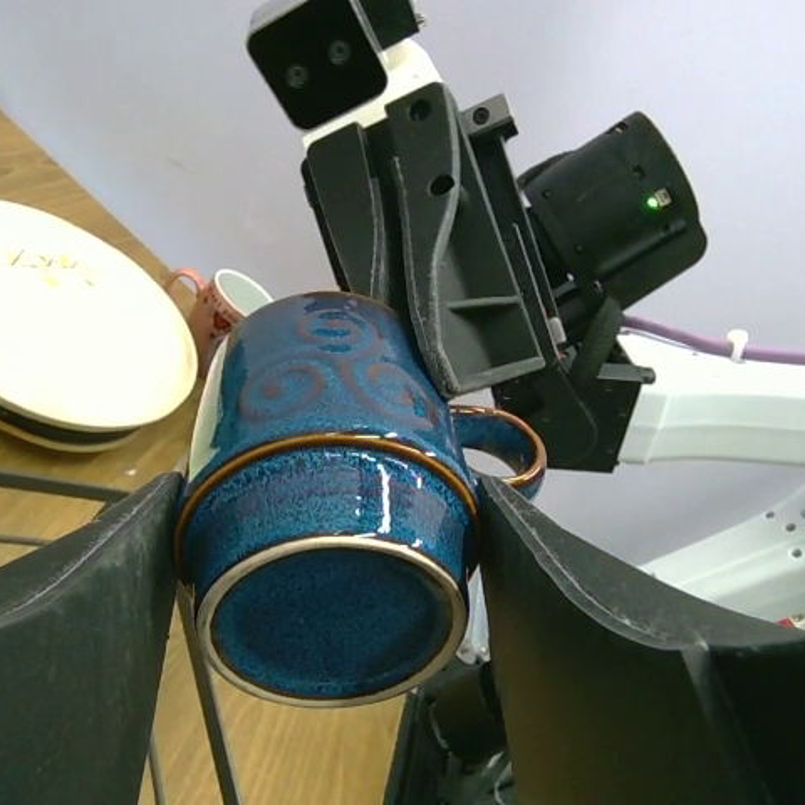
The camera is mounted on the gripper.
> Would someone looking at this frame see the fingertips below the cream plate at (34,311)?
yes
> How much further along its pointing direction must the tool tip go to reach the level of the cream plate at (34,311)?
25.7 centimeters
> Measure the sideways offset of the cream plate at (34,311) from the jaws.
21.7 centimeters left
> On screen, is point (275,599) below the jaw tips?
yes
